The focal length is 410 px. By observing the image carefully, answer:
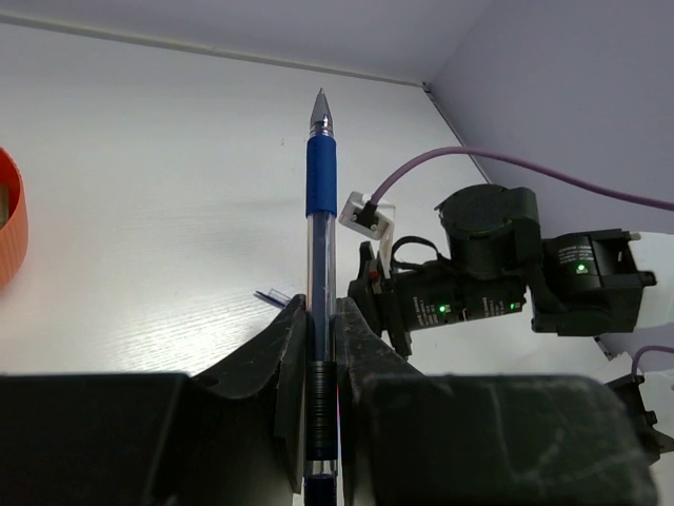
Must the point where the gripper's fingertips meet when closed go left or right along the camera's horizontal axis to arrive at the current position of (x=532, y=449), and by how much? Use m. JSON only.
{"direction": "right", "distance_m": 0.020}

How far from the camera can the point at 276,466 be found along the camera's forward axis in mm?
75

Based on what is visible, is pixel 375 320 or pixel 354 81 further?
pixel 354 81

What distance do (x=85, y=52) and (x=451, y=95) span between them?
2.451ft

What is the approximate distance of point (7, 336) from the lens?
1.103 ft

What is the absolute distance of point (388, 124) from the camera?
79.4cm

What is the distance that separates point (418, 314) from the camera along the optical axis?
0.36 m

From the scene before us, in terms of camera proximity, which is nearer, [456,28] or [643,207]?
[643,207]

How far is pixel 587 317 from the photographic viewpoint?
0.31m

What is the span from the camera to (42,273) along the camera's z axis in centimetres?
37.3

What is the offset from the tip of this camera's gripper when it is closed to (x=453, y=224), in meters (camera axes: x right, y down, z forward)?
(0.090, -0.042, 0.158)

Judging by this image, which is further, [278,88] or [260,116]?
[278,88]

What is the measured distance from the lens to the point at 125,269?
411mm

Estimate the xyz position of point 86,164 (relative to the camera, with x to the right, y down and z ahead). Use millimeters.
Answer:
(-281, -104, 452)

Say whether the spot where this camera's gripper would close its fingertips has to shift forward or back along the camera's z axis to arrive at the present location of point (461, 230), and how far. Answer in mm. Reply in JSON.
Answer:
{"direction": "forward", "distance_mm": 152}

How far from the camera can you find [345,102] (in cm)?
76.6

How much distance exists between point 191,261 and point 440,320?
10.65 inches

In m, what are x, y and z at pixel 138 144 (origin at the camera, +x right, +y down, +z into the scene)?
(-0.246, -0.139, 0.499)

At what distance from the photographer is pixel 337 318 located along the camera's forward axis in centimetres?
11.7

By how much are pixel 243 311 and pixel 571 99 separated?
71.9 cm

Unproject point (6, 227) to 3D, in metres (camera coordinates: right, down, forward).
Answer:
(-0.240, -0.023, 0.294)

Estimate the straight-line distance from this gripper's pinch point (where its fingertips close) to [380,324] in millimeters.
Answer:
205

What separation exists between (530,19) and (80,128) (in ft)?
2.68

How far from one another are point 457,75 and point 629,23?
344mm

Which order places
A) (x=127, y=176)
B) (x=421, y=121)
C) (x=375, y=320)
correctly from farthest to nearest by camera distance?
1. (x=421, y=121)
2. (x=127, y=176)
3. (x=375, y=320)

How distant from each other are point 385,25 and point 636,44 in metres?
0.43

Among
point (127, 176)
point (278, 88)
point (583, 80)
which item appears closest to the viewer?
point (127, 176)
